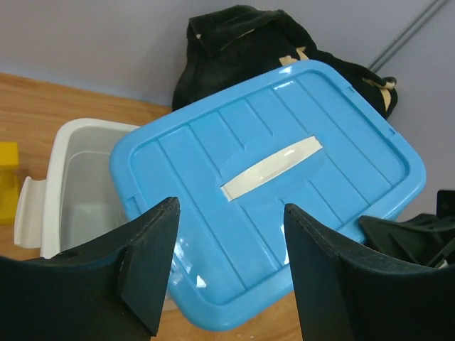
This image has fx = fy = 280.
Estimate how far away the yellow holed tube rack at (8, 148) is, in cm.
40.0
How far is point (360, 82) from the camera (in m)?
0.764
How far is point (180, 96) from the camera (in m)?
0.632
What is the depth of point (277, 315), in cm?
52.7
